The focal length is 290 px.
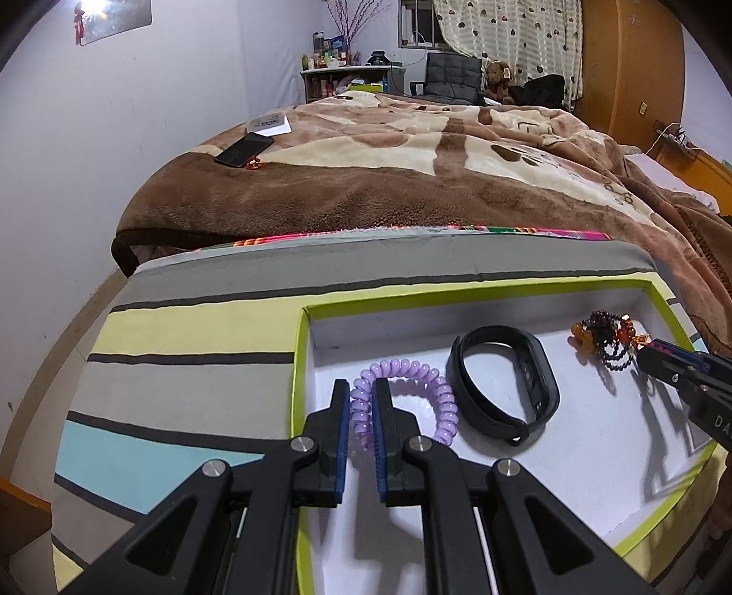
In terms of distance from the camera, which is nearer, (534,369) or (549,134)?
(534,369)

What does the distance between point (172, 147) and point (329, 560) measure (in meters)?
1.603

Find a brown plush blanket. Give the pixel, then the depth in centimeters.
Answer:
[410, 169], 50.4 centimeters

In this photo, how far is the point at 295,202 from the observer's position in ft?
1.364

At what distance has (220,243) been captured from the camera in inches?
17.33

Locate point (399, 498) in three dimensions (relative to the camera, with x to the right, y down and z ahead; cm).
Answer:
(0.9, 5.1, 6.0)

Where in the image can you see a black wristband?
(504,380)

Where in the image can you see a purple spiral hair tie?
[424, 380]

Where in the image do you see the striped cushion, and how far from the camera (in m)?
(184, 347), 0.158 m

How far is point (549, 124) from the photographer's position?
844 millimetres

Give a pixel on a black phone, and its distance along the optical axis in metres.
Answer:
[243, 149], 0.574 metres

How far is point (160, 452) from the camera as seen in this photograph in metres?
0.108

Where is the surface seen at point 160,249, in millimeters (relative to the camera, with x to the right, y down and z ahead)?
(-424, -106, 484)

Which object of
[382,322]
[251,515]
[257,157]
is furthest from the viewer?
[257,157]

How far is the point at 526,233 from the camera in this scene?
9.25 inches

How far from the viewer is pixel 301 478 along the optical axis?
0.063 metres

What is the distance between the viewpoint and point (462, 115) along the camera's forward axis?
34.10 inches

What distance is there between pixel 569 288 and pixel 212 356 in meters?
0.228

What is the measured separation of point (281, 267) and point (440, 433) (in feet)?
0.516

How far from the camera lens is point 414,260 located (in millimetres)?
207

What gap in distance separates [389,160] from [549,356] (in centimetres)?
50.1

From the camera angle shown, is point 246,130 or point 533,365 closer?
point 533,365
